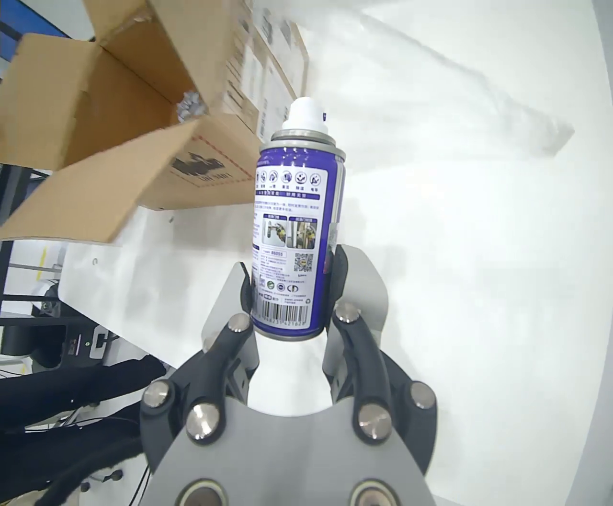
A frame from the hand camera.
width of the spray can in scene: 38 mm
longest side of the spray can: 110 mm
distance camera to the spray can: 91 mm
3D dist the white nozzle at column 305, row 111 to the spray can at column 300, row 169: 30 mm
